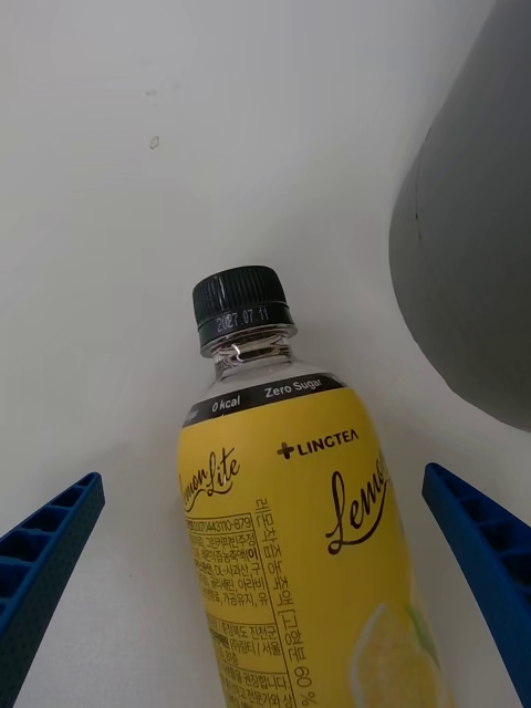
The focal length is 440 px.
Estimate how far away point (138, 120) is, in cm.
19.1
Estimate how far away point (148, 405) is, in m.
0.170
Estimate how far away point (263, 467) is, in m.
0.107
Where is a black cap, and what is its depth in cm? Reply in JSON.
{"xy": [240, 303], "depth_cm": 13.1}
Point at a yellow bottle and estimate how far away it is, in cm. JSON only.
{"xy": [303, 521], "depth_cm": 10.5}
